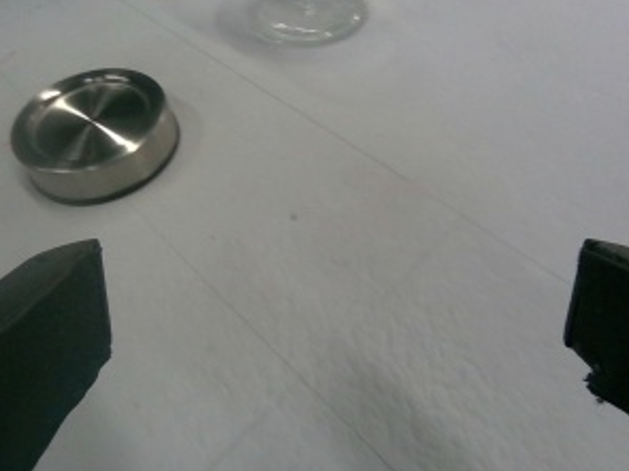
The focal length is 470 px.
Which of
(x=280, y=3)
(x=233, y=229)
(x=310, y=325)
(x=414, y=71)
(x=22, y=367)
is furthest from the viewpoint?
(x=280, y=3)

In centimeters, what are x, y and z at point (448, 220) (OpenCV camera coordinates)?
(5.4, -0.6, 19.1)

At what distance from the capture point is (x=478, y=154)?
0.694ft

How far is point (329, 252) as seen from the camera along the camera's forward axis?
0.602ft

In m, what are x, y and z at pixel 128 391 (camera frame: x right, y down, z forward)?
(-0.063, 0.053, 0.154)

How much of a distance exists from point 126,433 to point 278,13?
9.66 inches

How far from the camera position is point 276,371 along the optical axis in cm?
15.7

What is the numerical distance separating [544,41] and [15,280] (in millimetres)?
281

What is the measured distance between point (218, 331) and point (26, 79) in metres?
0.198

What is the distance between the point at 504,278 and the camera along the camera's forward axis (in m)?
0.176

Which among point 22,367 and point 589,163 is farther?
point 589,163

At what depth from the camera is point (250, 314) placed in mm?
169

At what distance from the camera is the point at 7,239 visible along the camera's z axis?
191 millimetres

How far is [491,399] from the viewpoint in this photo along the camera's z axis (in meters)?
0.151

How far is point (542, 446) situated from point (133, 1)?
0.328m

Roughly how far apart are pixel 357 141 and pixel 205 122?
0.076 metres

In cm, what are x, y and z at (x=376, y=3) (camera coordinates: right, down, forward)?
(3.8, -14.4, 28.6)

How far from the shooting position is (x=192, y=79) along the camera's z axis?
0.248 meters

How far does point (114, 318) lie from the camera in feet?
0.556

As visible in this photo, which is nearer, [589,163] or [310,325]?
[310,325]

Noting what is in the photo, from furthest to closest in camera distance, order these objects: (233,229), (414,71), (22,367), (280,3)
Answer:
(280,3) > (414,71) > (233,229) > (22,367)

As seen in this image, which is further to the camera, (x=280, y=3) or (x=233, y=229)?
(x=280, y=3)

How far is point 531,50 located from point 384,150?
0.114 metres
